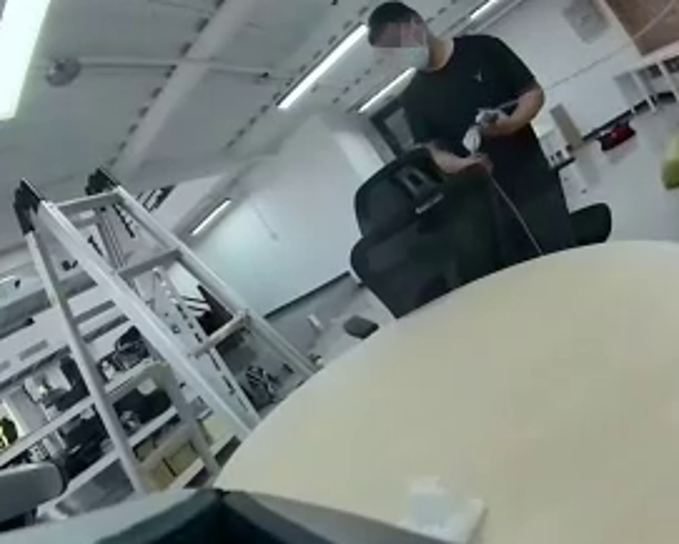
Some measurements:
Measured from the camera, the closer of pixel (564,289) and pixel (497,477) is pixel (497,477).
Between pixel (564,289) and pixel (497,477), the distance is 422 millimetres.
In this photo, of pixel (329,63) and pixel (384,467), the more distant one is pixel (329,63).
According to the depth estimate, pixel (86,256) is 919 millimetres from the camera.
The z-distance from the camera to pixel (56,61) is 1299 millimetres.
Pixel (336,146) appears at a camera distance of 4863 millimetres.
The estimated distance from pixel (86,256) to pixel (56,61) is 1140 millimetres.
